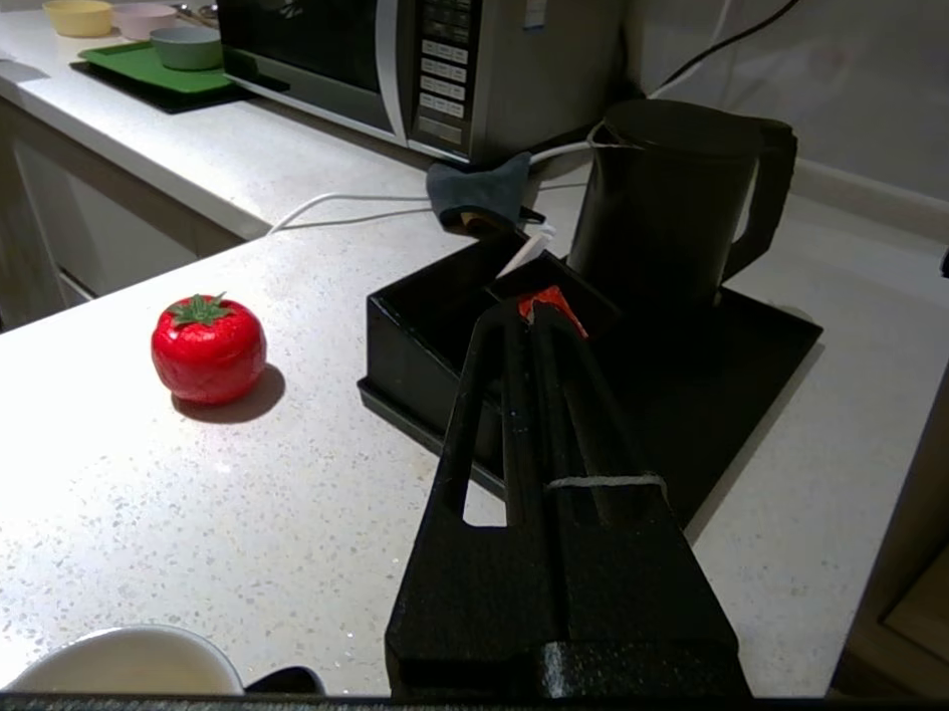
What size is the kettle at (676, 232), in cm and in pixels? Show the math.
Physical size: about 16.1 cm
Edges: (660, 309), (703, 106)
Size in pixels = sqrt((703 - 660)^2 + (309 - 106)^2) = 208 px
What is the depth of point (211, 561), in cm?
37.1
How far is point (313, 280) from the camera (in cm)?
61.1
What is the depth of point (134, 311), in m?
0.550
